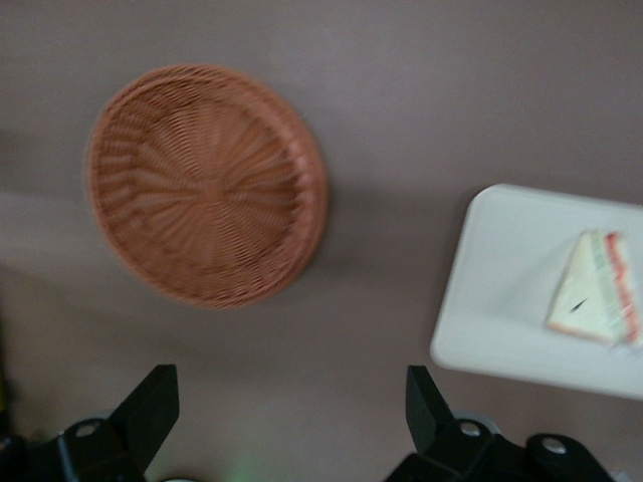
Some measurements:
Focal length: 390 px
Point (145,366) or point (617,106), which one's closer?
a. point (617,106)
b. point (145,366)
a.

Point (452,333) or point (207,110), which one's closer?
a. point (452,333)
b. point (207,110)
b.

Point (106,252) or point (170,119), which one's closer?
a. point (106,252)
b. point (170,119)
b.

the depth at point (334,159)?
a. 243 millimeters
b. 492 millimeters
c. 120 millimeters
b.

